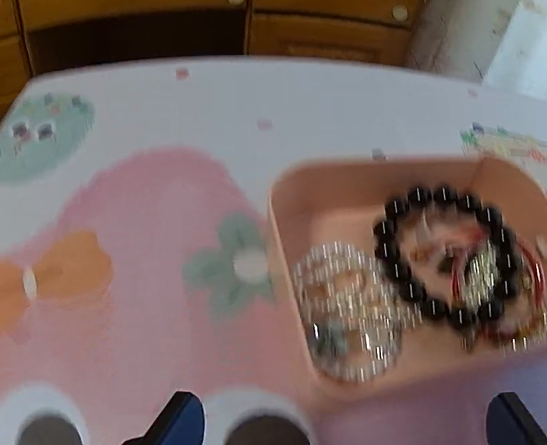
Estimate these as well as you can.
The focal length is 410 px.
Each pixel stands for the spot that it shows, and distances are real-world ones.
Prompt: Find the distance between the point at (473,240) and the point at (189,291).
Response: 16.1 cm.

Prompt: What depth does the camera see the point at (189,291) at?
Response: 22.3 cm.

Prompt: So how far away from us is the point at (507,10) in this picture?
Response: 45.8 cm.

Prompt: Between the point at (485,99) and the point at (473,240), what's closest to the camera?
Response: The point at (473,240).

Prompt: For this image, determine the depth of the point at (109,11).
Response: 71.4 cm.

